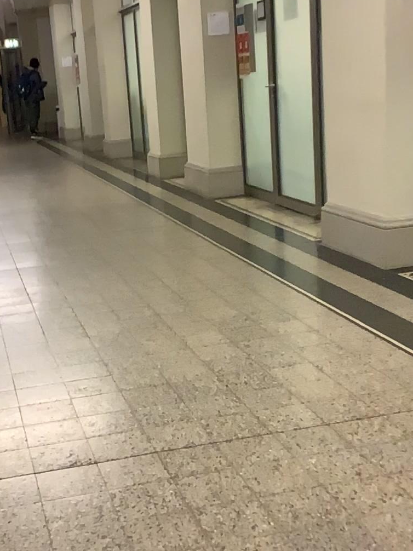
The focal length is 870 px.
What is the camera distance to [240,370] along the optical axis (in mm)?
3627

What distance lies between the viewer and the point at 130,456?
285cm

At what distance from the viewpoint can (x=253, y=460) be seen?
2.78 meters

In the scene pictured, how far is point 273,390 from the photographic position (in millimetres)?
3384

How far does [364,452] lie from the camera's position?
9.20 ft

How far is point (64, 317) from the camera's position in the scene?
445cm
